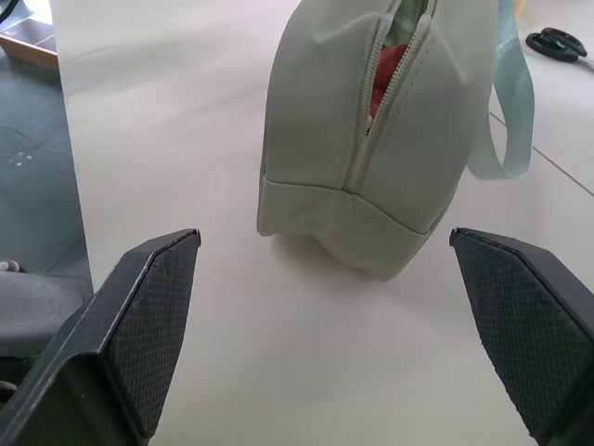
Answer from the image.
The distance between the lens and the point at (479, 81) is 14.4 cm.
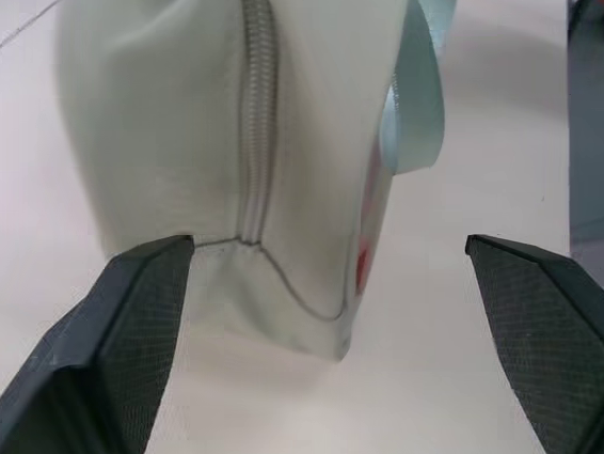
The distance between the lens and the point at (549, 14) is 37.1 cm.
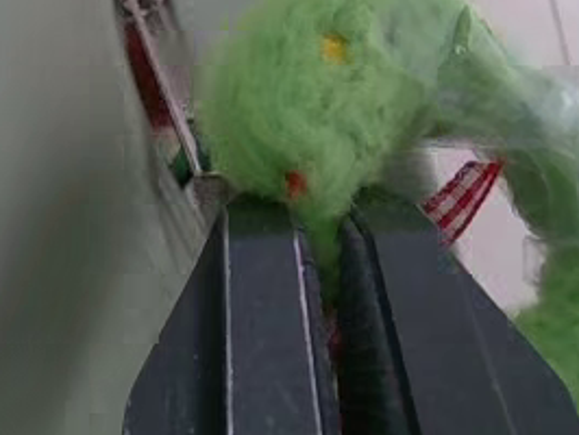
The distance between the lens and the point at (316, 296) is 7.3 cm.
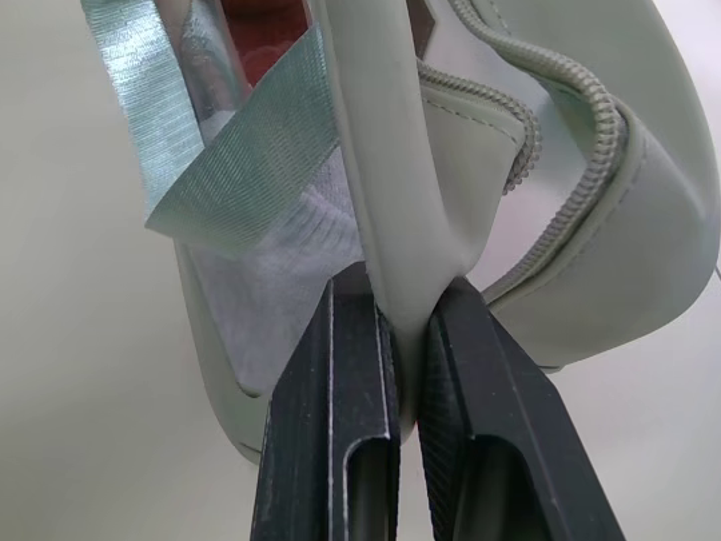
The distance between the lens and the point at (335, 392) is 6.1 cm.
